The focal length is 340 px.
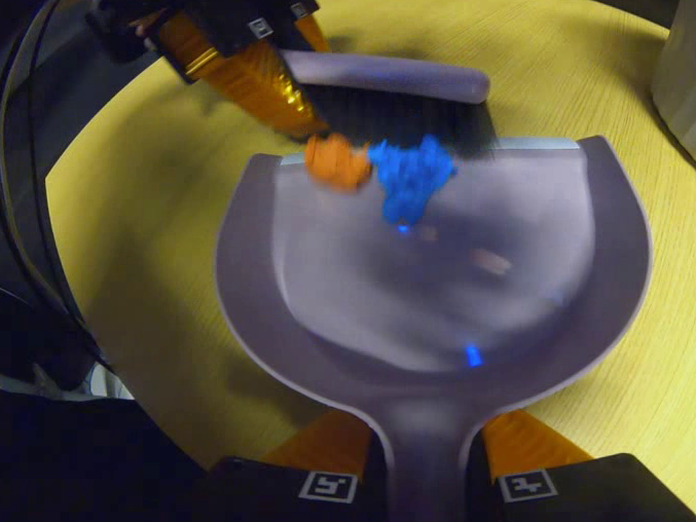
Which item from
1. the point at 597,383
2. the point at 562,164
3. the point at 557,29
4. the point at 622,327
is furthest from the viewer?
the point at 557,29

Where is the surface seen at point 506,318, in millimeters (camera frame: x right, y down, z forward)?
(69, 30, 132)

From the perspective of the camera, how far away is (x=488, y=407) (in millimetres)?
99

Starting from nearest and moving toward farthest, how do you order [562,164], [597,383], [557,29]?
[597,383], [562,164], [557,29]

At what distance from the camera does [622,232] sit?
106 millimetres

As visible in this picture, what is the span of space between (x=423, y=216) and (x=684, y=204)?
164 millimetres

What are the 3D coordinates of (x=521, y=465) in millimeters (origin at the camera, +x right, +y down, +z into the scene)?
(45, 69, 68)

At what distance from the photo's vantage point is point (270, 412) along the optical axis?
15.8 cm

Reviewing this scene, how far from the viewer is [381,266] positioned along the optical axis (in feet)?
0.529

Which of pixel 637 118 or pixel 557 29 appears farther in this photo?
pixel 557 29

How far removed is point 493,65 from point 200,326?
30.0 centimetres

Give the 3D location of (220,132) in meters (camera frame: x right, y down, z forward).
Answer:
(-0.121, -0.126, 0.261)

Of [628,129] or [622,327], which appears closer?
[622,327]

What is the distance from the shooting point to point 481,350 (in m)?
0.131

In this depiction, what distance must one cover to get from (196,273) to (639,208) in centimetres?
25.2

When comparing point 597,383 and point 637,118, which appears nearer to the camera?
point 597,383

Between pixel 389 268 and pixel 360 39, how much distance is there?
0.275 m

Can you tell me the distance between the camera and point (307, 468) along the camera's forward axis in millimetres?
81

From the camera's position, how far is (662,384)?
0.093 m

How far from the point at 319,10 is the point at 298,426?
0.517m

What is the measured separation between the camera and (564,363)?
3.77 inches

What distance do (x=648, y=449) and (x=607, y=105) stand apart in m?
0.254

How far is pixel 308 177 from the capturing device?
19.0 cm
